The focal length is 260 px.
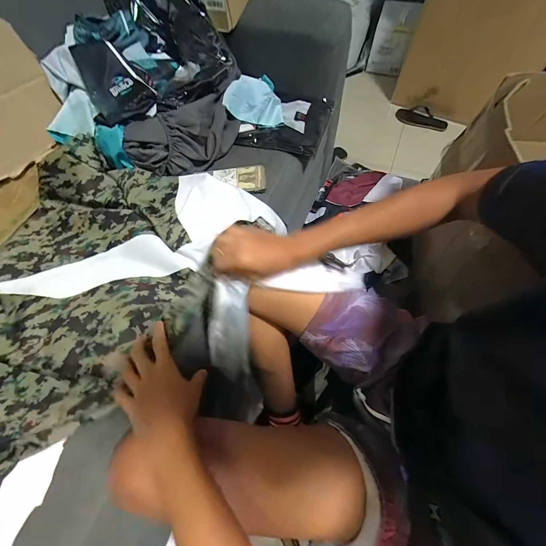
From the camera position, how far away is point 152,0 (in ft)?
2.038

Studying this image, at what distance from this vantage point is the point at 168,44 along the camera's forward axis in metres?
0.609

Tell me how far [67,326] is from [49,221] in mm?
265

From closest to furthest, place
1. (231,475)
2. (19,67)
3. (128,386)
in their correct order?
(231,475) < (128,386) < (19,67)

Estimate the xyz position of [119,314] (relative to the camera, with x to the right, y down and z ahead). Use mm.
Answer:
(-237, 64, 400)

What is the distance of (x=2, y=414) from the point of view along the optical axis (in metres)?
0.373

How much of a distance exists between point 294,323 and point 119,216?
1.332 ft

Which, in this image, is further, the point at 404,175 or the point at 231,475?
the point at 404,175

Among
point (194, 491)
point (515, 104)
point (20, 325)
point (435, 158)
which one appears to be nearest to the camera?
point (194, 491)

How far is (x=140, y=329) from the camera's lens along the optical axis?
0.397m

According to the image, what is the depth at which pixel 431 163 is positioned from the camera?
1.070 m

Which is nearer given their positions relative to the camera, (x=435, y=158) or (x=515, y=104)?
(x=515, y=104)

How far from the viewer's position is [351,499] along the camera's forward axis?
1.006 feet

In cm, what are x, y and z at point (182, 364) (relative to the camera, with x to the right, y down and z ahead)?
(-14.6, 14.7, 41.7)

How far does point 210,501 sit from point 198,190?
0.476 meters

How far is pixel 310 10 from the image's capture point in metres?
0.626

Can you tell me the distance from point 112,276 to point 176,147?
30.0 centimetres

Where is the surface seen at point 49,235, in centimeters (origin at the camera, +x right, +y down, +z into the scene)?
(-45.6, -7.7, 52.8)

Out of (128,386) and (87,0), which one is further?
(87,0)

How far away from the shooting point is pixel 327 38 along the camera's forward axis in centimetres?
62.9

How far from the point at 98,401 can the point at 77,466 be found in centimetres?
8.9

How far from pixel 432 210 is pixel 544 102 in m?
0.565

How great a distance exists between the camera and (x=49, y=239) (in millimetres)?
525
